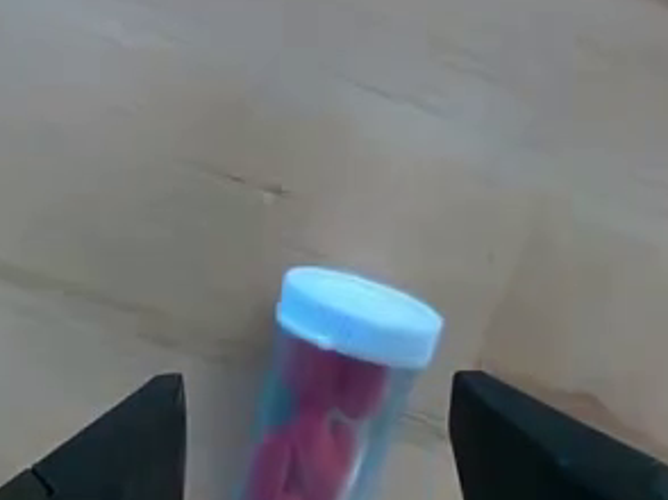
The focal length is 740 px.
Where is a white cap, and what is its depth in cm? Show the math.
Position in the image: (360, 319)
Edge pixels: (282, 294), (436, 340)
Size in the image = √((436 − 282)² + (340 − 294)²) = 161 px
Actual size ≈ 2.7 cm
Distance = focal length × actual size ÷ size in the image = 740 × 2.7 ÷ 161 = 12.4 cm
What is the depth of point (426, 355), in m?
0.12
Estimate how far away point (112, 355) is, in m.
0.14
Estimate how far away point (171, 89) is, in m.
0.13
